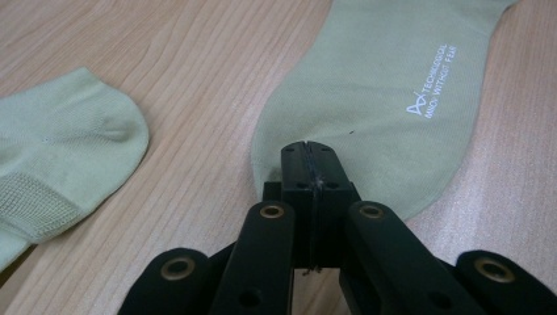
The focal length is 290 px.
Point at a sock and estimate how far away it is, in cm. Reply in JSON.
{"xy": [376, 97], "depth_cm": 10.8}
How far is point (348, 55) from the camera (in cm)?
13.8
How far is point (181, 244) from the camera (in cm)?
11.0
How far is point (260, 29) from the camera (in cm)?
15.6
